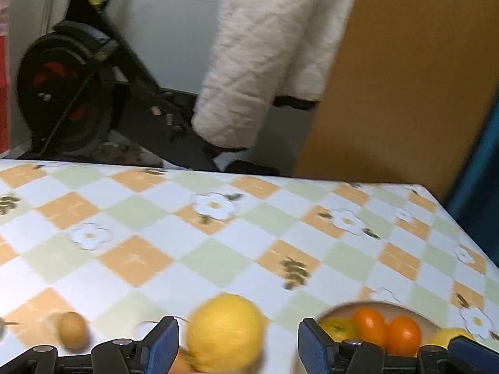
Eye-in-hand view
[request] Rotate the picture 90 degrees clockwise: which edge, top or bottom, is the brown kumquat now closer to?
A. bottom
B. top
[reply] B
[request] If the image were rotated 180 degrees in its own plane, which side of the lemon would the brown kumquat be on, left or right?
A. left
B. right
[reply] B
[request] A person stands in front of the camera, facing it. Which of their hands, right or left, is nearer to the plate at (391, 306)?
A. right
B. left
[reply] B
